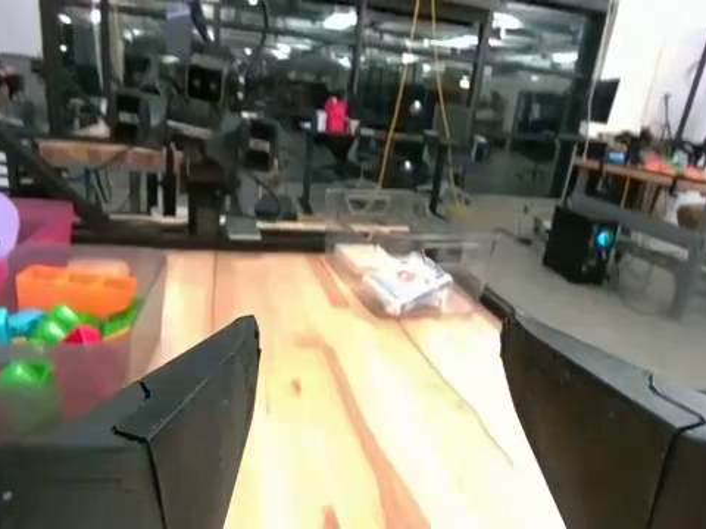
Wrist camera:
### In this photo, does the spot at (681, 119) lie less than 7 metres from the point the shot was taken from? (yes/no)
yes

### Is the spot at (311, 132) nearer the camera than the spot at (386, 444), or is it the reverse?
spot at (386, 444)

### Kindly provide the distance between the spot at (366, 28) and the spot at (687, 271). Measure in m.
3.24

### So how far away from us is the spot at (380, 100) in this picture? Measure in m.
4.51

